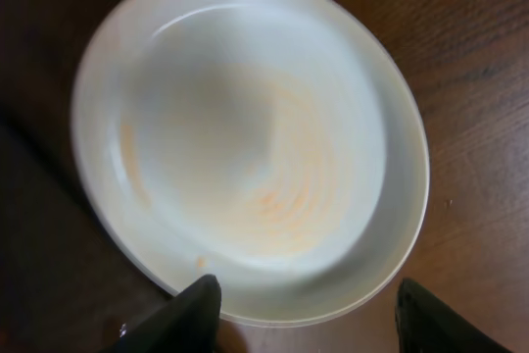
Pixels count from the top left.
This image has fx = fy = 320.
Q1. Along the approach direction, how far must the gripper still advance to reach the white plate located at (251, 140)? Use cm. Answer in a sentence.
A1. I'd say 10.2 cm.

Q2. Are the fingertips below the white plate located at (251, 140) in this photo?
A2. Yes.

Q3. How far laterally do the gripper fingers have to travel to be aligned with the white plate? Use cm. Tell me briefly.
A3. Best guess: 3.2 cm to the left.

